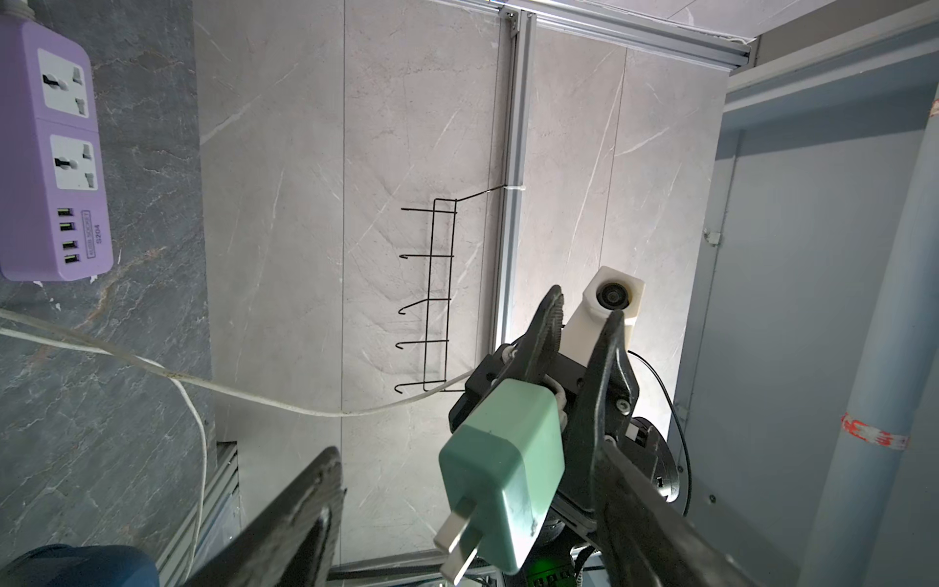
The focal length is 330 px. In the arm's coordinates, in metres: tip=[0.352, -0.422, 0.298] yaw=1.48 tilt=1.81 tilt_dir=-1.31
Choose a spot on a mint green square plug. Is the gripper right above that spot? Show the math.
Mint green square plug: at (502, 457)
Spot straight below the gripper: (468, 466)
Offset right in the picture ≈ -0.003 m
Offset up in the picture ≈ 0.002 m
Picture right, in the arm's axes = (cos(yaw), sin(yaw)) = (cos(1.48), sin(1.48)) = (0.091, 0.996)
Picture up, in the arm's axes = (-sin(yaw), cos(yaw)) = (-0.996, 0.091)
Move = offset right × picture right + offset up × picture up = -0.003 × (0.091, 0.996) + 0.002 × (-0.996, 0.091) = (-0.002, -0.003) m
Goal = tip + move = (0.352, -0.422) + (-0.002, -0.003) = (0.350, -0.425) m
Length of the move = √((-0.002)² + (-0.003)²) = 0.004 m
Lined up (within 0.02 m)? 0.004 < 0.02, so yes
